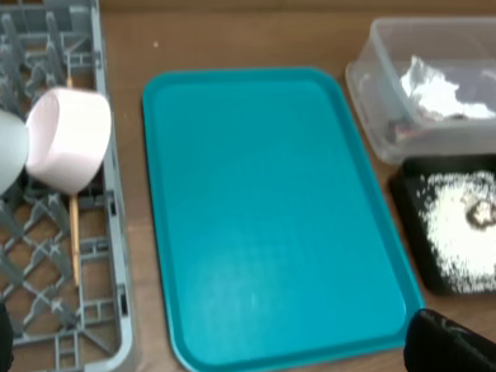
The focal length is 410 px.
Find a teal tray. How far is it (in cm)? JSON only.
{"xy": [292, 292], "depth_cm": 48.5}
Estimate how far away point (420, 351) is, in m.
0.090
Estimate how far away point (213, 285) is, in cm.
47.7
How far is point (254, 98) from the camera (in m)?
0.618
